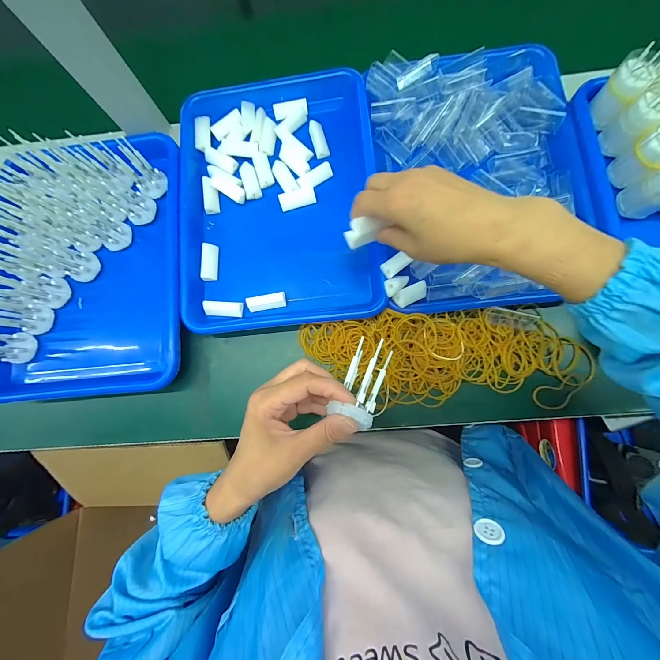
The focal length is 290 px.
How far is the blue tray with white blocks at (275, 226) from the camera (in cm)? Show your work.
Edges: (287, 77), (287, 325)
Physical span ≈ 31.9 cm
Span in the image = 325 - 77 = 248 px
Depth = focal length * physical span / span in the image = 290 * 31.9 / 248 = 37.3 cm
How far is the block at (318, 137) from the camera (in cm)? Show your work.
Edges: (312, 119), (324, 158)
Physical span ≈ 5.4 cm
Span in the image = sqrt((324 - 312)^2 + (158 - 119)^2) = 41 px
Depth = focal length * physical span / span in the image = 290 * 5.4 / 41 = 38.2 cm
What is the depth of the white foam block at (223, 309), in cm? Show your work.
Edges: (202, 308), (243, 310)
Physical span ≈ 5.0 cm
Span in the image = sqrt((243 - 202)^2 + (310 - 308)^2) = 41 px
Depth = focal length * physical span / span in the image = 290 * 5.0 / 41 = 35.4 cm
